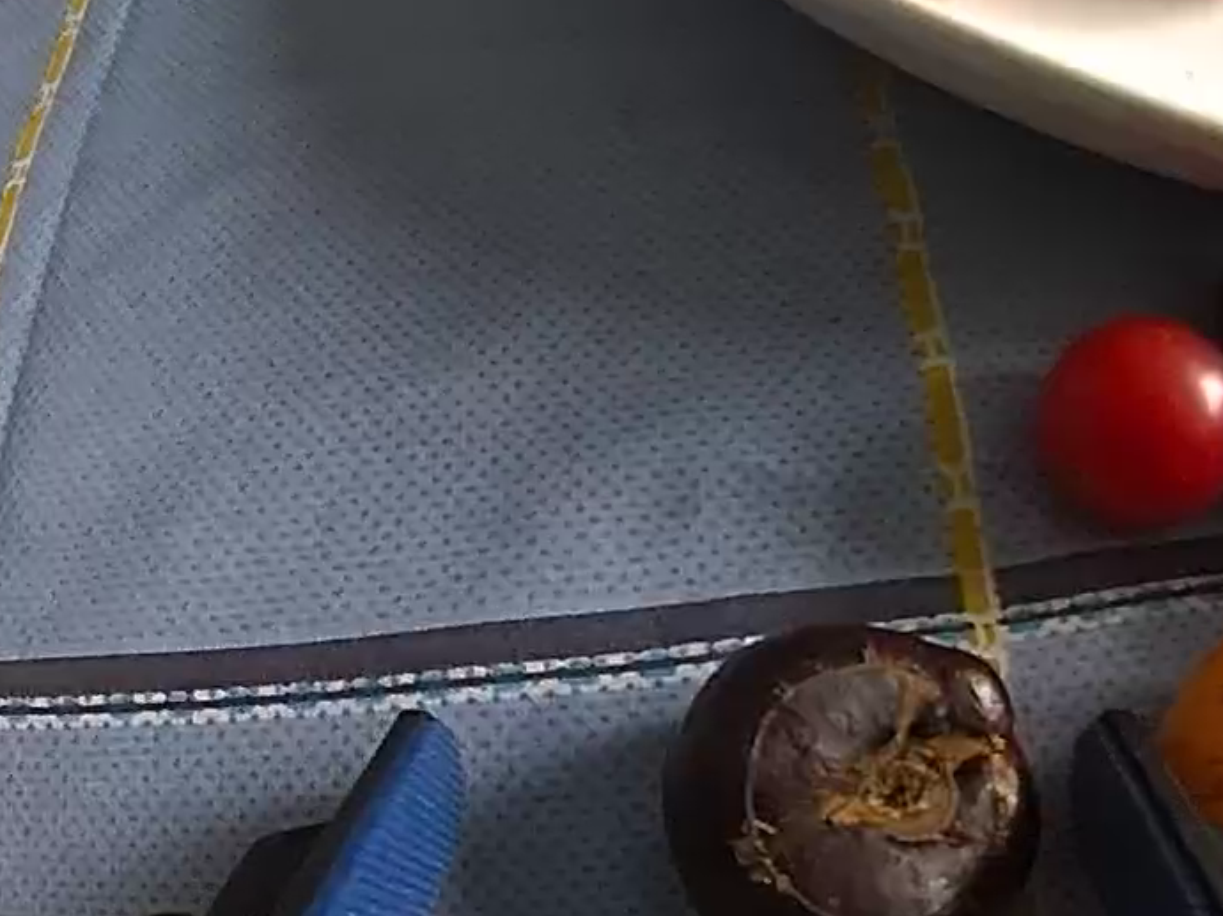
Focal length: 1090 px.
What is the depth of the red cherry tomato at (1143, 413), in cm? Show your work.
Real size ~ 2.6 cm
Opposite edges: (1143, 318), (1143, 528)
Size in pixels = 528 - 318 = 210 px
Distance = focal length * real size / size in pixels = 1090 * 2.6 / 210 = 13.5 cm
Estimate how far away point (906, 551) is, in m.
0.140
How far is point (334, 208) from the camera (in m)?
0.161
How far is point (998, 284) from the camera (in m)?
0.156
